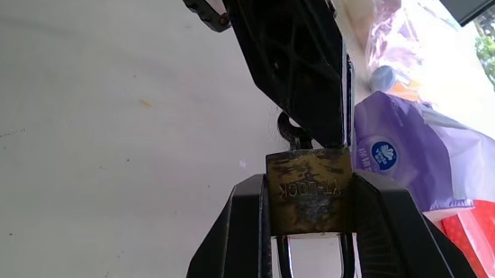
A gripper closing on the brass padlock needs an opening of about 0.8 inches.
